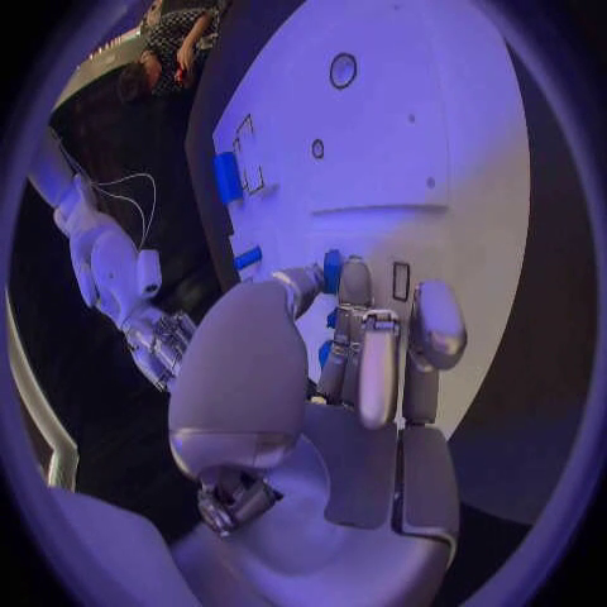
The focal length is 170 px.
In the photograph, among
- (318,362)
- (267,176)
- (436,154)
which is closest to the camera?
(436,154)

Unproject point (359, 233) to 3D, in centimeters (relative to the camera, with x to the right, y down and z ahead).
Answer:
(4.1, -4.3, 12.3)

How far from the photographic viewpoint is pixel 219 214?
1.140 ft

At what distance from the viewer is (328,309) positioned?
19.1 centimetres

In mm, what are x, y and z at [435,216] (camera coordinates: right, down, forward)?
(78, -42, 81)

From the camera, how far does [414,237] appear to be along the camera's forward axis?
0.095m

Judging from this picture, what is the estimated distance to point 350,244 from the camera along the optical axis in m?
0.132

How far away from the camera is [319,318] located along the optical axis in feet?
0.689

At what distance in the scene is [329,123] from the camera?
0.099m

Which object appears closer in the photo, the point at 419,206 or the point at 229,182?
the point at 419,206

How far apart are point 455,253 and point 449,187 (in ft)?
0.104

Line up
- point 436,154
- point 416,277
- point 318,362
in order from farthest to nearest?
point 318,362, point 416,277, point 436,154

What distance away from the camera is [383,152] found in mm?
84

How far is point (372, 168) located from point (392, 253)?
1.90 inches

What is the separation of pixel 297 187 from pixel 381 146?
87 millimetres

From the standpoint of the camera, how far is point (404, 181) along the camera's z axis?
83 mm

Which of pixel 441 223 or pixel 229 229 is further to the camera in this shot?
pixel 229 229

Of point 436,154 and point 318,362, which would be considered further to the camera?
point 318,362

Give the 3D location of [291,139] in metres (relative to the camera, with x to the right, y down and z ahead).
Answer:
(-0.014, -0.119, 0.129)

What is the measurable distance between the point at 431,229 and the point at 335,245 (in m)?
0.079

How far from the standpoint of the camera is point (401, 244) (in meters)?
0.102

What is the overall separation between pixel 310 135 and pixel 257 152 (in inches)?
2.67

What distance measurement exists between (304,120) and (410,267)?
12.5cm
